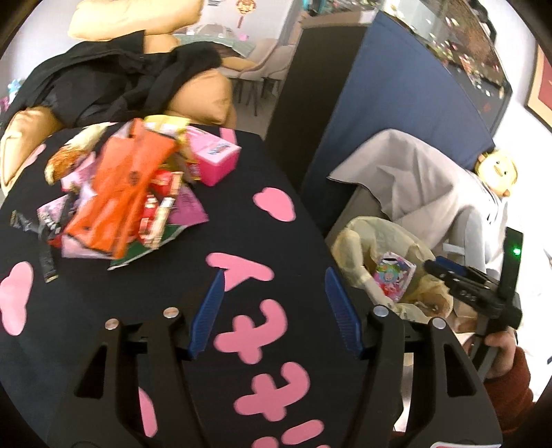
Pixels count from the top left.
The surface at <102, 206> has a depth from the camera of 13 centimetres.
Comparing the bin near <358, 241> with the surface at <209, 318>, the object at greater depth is the bin near <358, 241>.
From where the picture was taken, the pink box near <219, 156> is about 28 centimetres away.
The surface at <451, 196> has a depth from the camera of 30 centimetres.
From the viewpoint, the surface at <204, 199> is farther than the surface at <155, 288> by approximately 11 centimetres.
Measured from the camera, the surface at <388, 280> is 32 centimetres away.
